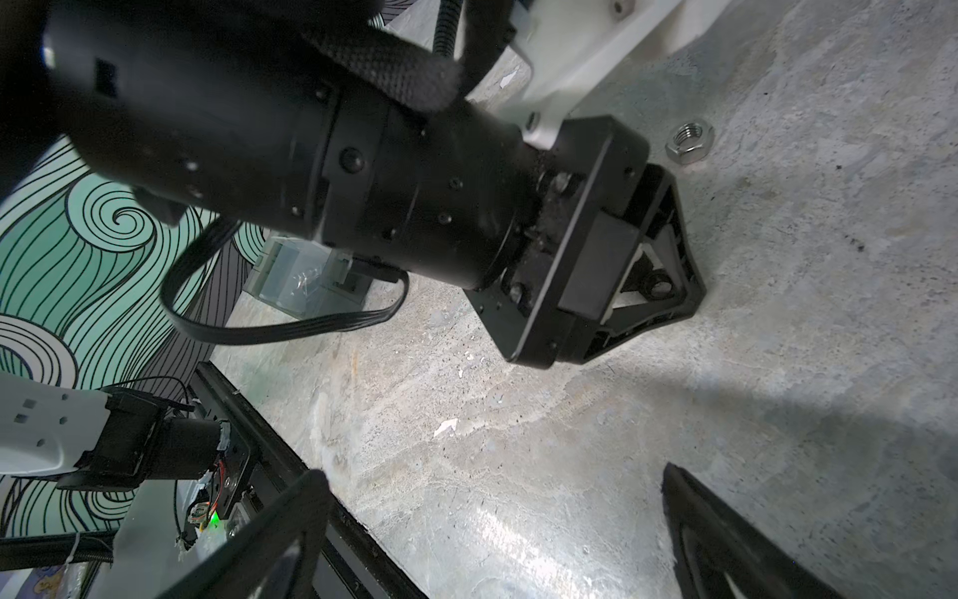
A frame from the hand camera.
estimated width of the silver nut seen at <690, 142>: 0.9 inches
the silver nut seen at <690, 142> distance from viewpoint: 7.6 inches
